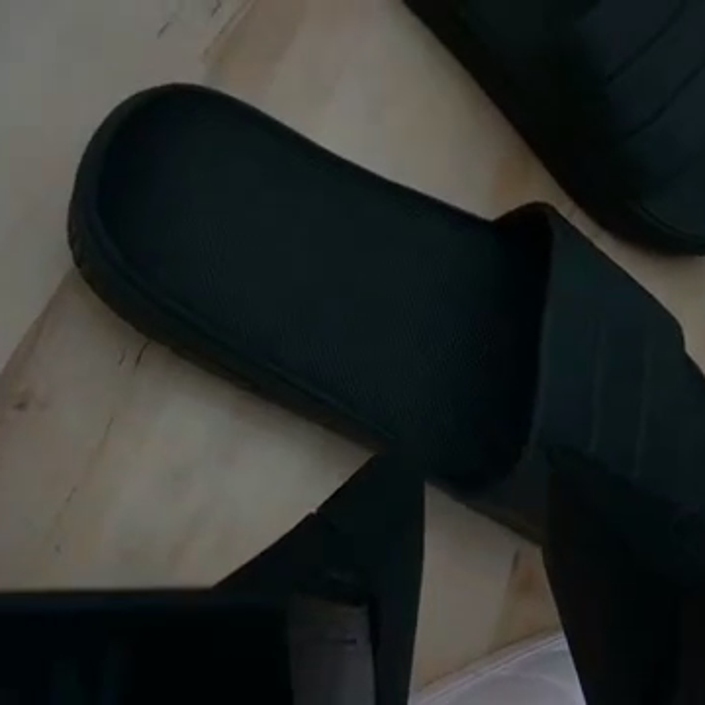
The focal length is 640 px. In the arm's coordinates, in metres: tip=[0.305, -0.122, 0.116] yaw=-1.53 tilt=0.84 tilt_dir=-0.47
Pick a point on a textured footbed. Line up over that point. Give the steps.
Textured footbed: at (335, 290)
Going straight down, the gripper lands at: (277, 532)
Offset right in the picture ≈ 0.003 m
Offset up in the picture ≈ 0.074 m
Picture right, in the arm's axes = (cos(yaw), sin(yaw)) = (cos(-1.53), sin(-1.53)) = (0.041, -0.999)
Picture up, in the arm's axes = (-sin(yaw), cos(yaw)) = (0.999, 0.041)
Move = offset right · picture right + offset up · picture up = 0.003 · (0.041, -0.999) + 0.074 · (0.999, 0.041) = (0.074, 0.000) m
Target = tip + move = (0.305, -0.122) + (0.074, 0.000) = (0.379, -0.122) m
Distance to move = √(0.074² + 0.000²) = 0.074 m
Lined up before the move (within 0.02 m)? 0.074 ≥ 0.02, so no
